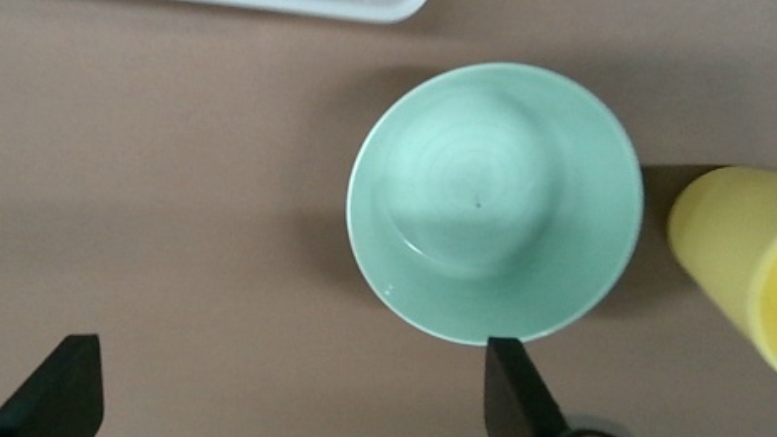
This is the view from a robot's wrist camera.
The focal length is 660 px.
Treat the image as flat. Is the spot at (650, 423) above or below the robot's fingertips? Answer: below
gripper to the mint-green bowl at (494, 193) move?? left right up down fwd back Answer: 8.6cm to the right; 1.9cm up; 14.6cm forward
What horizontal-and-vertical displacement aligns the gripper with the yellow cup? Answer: 16.6cm to the right; 1.6cm up
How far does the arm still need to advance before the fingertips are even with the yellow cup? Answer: 6.7cm
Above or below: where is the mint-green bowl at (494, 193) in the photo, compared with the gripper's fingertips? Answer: above
